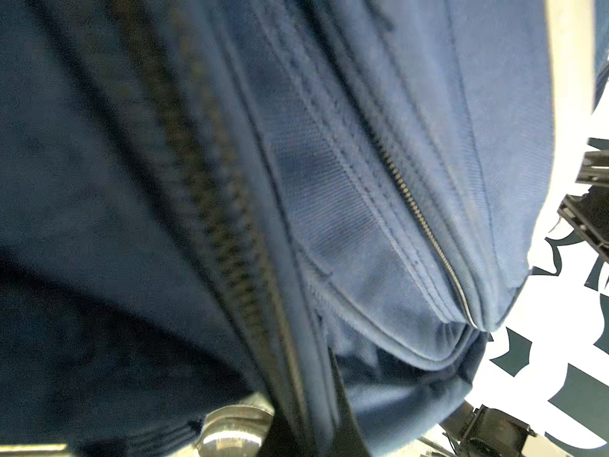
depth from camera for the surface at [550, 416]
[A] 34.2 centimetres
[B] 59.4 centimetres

B

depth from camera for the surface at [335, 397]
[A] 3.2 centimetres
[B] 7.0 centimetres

B

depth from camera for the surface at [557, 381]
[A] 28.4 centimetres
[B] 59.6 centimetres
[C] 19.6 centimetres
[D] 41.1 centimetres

B

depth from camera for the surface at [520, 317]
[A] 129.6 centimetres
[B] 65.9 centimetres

B

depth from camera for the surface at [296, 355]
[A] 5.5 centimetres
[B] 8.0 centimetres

B

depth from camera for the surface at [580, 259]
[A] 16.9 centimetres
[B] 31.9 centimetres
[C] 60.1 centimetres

C

